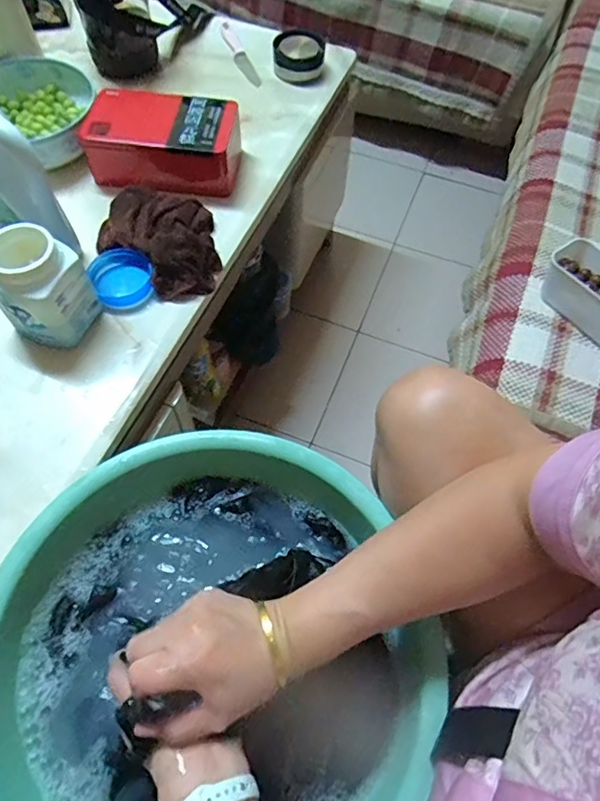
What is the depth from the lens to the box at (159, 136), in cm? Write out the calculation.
Edges: (77, 133), (240, 149)
Real size across the line of sight ~ 23.7 cm
Size in the image = sqrt((240 - 77)**2 + (149 - 133)**2) = 164 px
Focal length ~ 500 px
Depth = focal length * real size / size in the image = 500 * 23.7 / 164 = 72.3 cm
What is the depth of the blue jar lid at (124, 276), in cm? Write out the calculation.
Edges: (86, 270), (153, 270)
Real size across the line of sight ~ 8.4 cm
Size in the image = 153 - 86 = 67 px
Depth = focal length * real size / size in the image = 500 * 8.4 / 67 = 62.7 cm
